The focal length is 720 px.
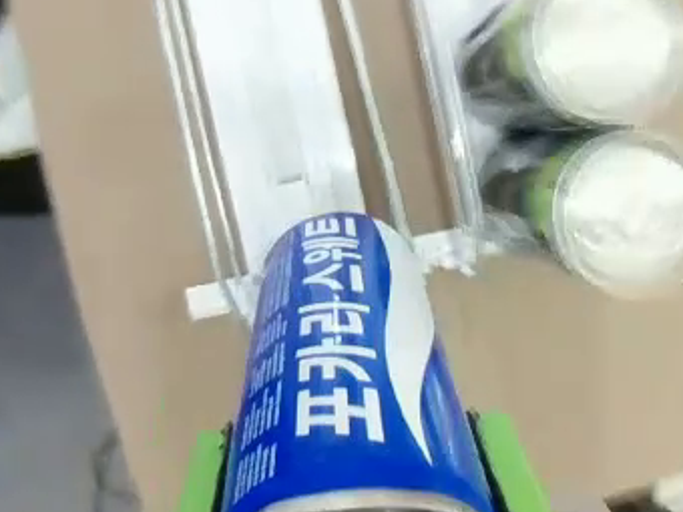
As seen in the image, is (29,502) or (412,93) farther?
(29,502)

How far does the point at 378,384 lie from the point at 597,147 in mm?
134

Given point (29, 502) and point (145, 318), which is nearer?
point (145, 318)

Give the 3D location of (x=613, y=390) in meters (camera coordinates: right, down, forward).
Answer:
(0.155, 0.076, 0.389)

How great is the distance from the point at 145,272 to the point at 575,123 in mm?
238

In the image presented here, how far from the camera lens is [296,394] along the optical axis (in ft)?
0.421

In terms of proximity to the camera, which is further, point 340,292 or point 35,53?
point 35,53

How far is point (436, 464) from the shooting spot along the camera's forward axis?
112 mm

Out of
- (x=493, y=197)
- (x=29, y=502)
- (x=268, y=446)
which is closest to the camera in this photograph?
(x=268, y=446)

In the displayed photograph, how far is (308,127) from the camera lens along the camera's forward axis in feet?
1.177

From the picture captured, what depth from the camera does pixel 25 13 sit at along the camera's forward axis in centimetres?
35.0

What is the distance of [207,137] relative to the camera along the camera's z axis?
0.362m

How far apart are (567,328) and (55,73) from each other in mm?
308

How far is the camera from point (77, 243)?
37.1 cm

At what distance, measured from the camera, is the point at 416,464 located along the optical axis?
110mm

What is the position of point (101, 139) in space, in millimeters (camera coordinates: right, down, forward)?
(-125, -61, 362)

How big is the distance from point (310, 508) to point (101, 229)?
29.8cm

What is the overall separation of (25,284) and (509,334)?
1169mm

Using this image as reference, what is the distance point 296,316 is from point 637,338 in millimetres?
291

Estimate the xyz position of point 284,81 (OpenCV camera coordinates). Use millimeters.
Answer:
(-29, -87, 355)

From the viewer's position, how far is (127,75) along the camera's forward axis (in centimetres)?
35.7

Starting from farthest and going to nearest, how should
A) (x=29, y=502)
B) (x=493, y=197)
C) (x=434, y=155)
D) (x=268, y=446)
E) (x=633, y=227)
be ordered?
(x=29, y=502), (x=434, y=155), (x=493, y=197), (x=633, y=227), (x=268, y=446)

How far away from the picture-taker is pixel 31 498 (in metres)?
1.377
